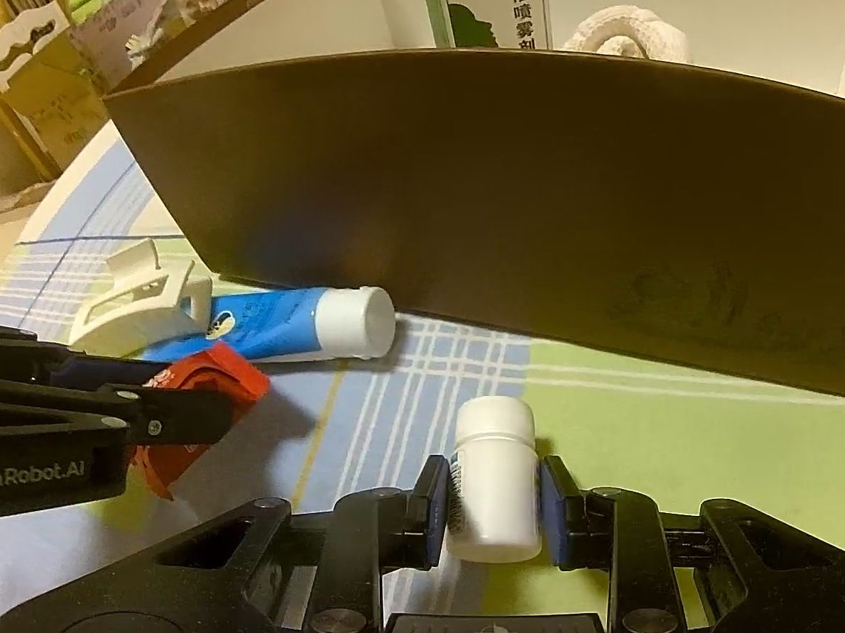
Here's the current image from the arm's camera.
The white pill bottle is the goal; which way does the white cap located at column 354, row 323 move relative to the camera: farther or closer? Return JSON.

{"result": "closer"}

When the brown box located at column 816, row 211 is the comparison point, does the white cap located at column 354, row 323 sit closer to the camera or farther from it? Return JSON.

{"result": "farther"}

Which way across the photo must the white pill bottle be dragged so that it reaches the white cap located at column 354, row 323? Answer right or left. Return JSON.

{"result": "left"}

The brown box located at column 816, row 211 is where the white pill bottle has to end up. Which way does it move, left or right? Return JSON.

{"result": "right"}

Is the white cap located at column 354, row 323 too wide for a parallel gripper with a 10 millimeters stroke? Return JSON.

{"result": true}

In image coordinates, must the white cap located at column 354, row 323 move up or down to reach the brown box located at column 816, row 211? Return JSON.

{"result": "up"}

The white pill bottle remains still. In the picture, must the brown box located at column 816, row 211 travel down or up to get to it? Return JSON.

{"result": "down"}

